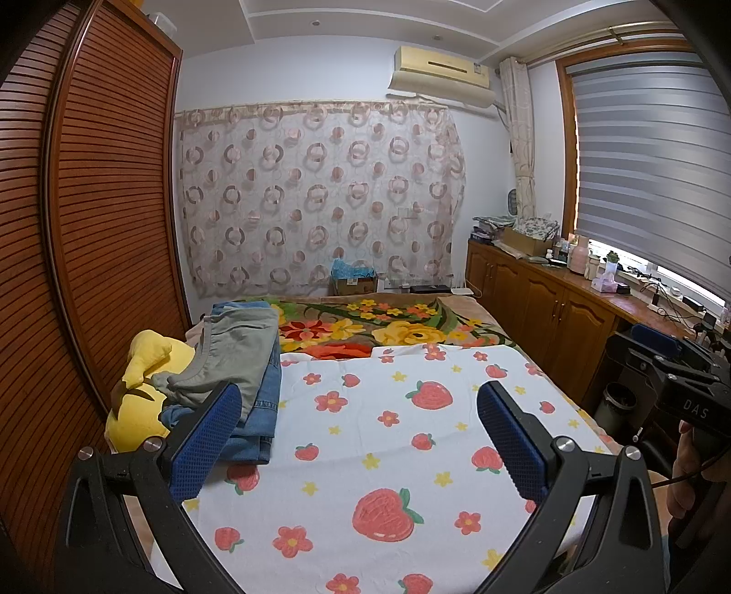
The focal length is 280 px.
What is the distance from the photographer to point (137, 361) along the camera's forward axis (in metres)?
0.51

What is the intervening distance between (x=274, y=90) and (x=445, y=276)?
1.97m

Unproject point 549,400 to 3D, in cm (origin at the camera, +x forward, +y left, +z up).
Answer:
(40.8, -34.7, -16.8)

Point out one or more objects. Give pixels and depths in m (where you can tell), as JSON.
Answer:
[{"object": "strawberry-print sheet", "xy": [389, 457], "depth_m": 0.335}, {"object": "slatted wardrobe", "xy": [92, 229]}, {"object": "yellow plush toy", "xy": [137, 393], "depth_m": 0.451}]

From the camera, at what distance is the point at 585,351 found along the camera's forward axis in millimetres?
1096

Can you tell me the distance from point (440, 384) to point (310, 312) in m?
0.91

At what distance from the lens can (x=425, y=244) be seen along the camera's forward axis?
6.942 feet

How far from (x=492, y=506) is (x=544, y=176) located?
7.268 ft

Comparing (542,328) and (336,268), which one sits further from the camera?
(336,268)

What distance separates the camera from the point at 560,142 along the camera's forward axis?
1368 millimetres

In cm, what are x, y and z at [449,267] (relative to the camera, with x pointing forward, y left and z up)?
(219.6, -73.9, 32.6)

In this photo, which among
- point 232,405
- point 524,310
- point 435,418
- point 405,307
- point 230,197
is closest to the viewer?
point 232,405

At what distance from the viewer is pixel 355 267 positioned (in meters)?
2.09

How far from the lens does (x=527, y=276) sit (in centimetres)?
155.0

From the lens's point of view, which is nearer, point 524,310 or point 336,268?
point 524,310

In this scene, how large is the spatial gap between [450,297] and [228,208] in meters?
1.64

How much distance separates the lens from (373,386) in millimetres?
473

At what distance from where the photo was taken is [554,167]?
1.50 m
